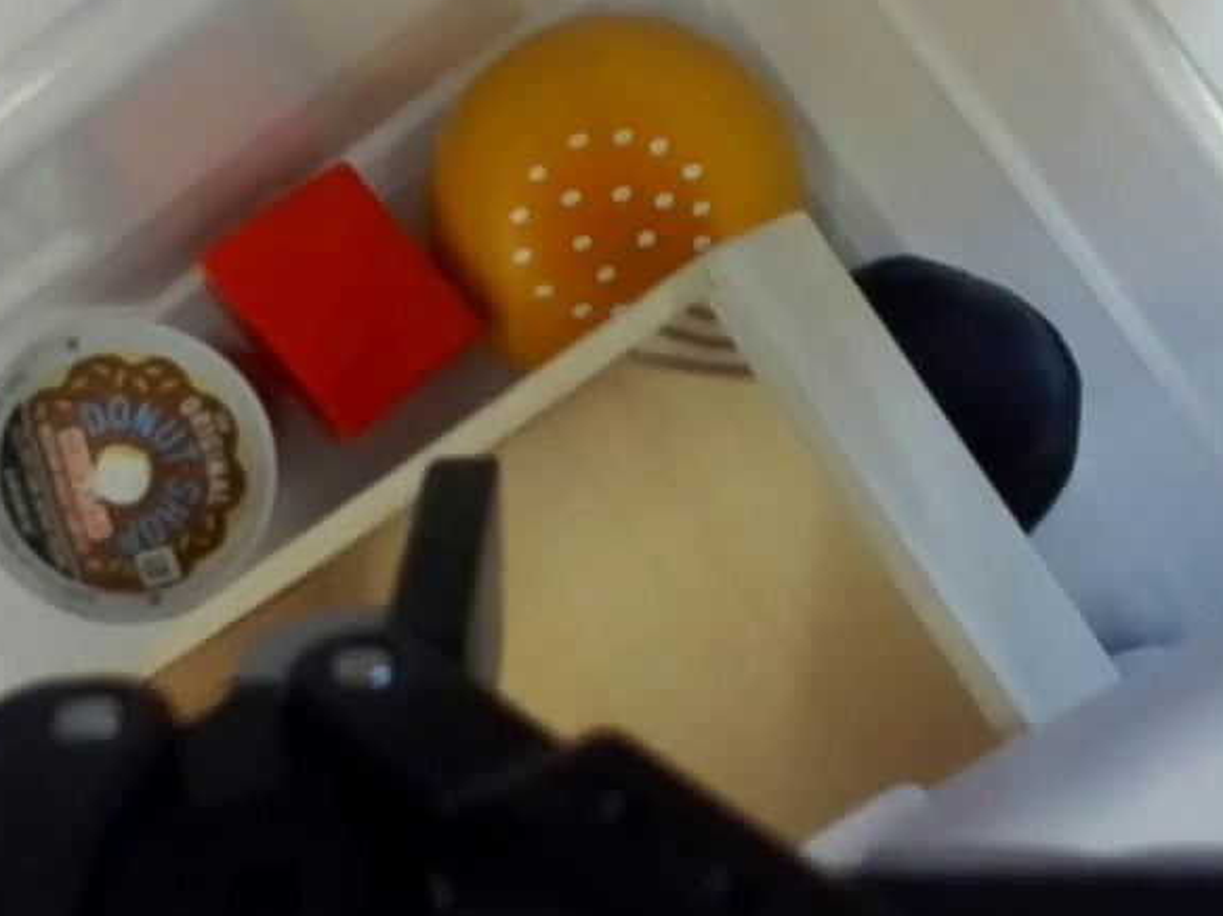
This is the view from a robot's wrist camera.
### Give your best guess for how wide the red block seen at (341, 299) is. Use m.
Roughly 0.039 m.

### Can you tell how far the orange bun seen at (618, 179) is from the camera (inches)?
Approximately 10.6 in.

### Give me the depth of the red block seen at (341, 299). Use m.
Roughly 0.256 m from the viewpoint.

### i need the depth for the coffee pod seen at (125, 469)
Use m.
Roughly 0.241 m.

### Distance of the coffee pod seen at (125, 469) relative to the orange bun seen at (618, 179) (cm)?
I'd say 9.5 cm.

